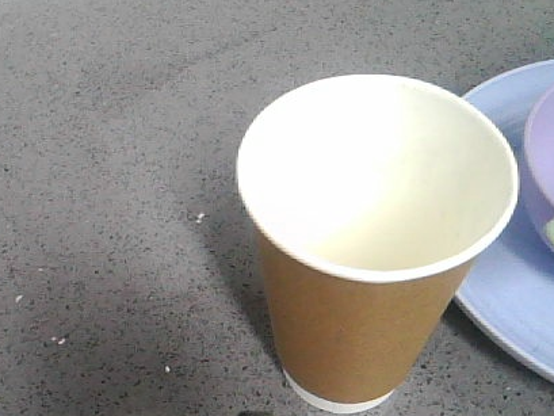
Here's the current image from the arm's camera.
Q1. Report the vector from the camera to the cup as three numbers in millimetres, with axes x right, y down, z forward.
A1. [58, -44, 256]

